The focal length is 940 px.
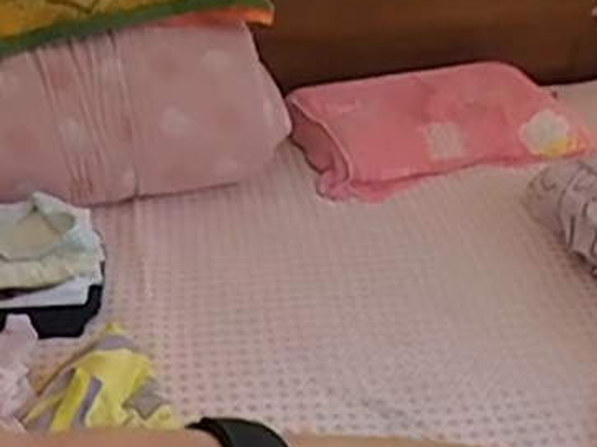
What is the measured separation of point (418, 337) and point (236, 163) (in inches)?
22.81

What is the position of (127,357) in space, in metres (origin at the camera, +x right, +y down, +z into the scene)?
(-0.250, 0.196, 1.372)

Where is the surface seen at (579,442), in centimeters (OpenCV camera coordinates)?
(40.8, 31.8, 135.4)

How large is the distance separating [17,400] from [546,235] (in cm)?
100.7

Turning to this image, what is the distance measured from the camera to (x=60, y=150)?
5.791 ft

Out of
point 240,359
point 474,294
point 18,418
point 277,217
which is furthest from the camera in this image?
point 277,217

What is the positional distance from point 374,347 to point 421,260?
0.280m

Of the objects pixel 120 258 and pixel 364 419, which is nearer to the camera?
pixel 364 419

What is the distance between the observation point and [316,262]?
172.6 cm

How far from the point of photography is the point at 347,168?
1963 mm

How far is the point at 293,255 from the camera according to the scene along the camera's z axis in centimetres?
175.6

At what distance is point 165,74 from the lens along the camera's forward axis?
1794 millimetres

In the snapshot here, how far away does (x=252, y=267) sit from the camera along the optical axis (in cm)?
173.5

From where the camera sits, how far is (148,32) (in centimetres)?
177.5

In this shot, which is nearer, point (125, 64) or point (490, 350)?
point (490, 350)

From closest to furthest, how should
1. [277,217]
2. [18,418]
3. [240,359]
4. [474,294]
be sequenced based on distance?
[18,418]
[240,359]
[474,294]
[277,217]

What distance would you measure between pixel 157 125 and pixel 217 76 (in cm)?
15.2

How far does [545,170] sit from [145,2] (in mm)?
855

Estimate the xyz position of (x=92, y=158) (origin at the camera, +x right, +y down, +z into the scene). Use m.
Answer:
(-0.390, -0.123, 1.789)

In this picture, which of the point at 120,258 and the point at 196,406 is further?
the point at 120,258

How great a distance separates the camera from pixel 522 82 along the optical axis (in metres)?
2.220

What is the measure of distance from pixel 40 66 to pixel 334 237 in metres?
0.636

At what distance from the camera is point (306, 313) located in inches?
62.61
